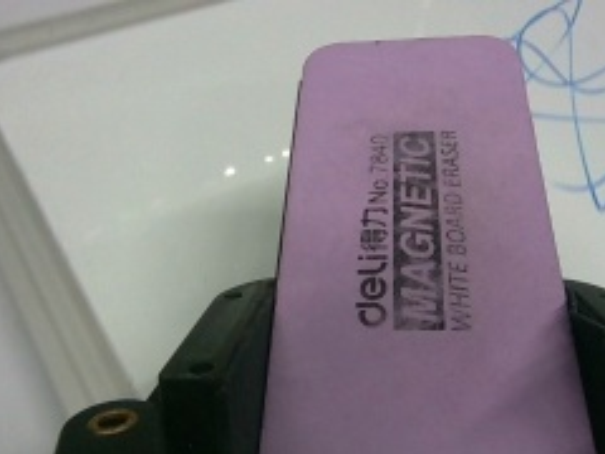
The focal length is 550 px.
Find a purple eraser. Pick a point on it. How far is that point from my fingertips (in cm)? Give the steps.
Where the fingertips would meet: pixel (409, 339), depth ≈ 11.4 cm
Purple eraser: pixel (427, 447), depth ≈ 8.1 cm
Ahead = object depth - fingertip depth = 8.1 - 11.4 = -3.3 cm
Right of the fingertips ≈ 0.0 cm
Down from the fingertips ≈ 1.4 cm
Straight-line distance = sqrt(ahead^2 + right^2 + down^2) = sqrt((-3.3)^2 + 0.0^2 + 1.4^2) = 3.6 cm
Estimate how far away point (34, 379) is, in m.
0.15
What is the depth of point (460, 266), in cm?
9.4
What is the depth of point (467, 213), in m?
0.10
